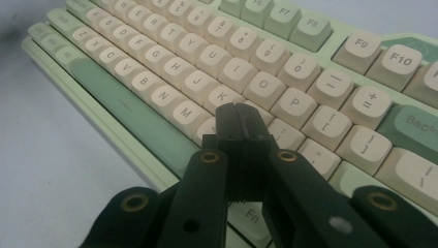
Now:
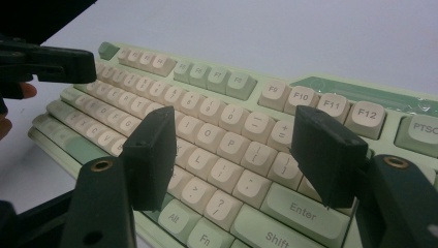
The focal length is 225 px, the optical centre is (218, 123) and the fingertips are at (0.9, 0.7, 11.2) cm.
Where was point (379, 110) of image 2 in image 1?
out of view
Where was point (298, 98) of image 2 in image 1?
[395, 61]
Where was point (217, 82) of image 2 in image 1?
[283, 21]
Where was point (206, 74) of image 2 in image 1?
[267, 9]
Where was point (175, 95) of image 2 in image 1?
[222, 28]
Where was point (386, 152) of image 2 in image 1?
out of view
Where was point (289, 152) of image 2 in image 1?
[375, 128]
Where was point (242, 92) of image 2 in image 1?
[314, 40]
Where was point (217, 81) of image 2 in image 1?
[283, 19]
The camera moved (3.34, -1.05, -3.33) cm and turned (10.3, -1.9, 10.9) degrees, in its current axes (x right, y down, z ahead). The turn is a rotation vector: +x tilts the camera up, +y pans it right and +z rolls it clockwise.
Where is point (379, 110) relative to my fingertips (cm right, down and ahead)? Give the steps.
In image 1: out of view, so can't triangulate
Depth ~ 12.2 cm
Right of the camera = (x - centre x) * depth / focal length = (379 - 218) * 12.2 / 225 = 8.7 cm
Down from the camera = (y - centre y) * depth / focal length = (110 - 123) * 12.2 / 225 = -0.7 cm
Offset = (right, down, depth) - fingertips = (8.7, -0.7, 12.2) - (0.9, 0.7, 11.2) = (7.8, -1.4, 1.0) cm
Between the fingers? no
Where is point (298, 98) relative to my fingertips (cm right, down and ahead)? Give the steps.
In image 1: (395, 61)
Lens distortion: small
Without the rotation = (395, 61) rotated by (-10.3, 1.9, -10.9) degrees = (388, 70)
Parallax in x = 388 - 298 = 90 px
Pixels from centre = 388 - 218 = 170 px
Depth = (focal length * move right - pixels from centre * move ahead) / parallax = (225 * 3.34 - 170 * (-3.33)) / 90 = (751.5 - (-566.1)) / 90 = 1317.6 / 90 = 14.6 cm
Right of the camera = (x - centre x) * depth / focal length = (298 - 218) * 14.6 / 225 = 5.2 cm
Down from the camera = (y - centre y) * depth / focal length = (98 - 123) * 14.6 / 225 = -1.6 cm
Offset = (right, down, depth) - fingertips = (5.2, -1.6, 14.6) - (0.9, 0.7, 11.2) = (4.3, -2.3, 3.4) cm
Between the fingers? no
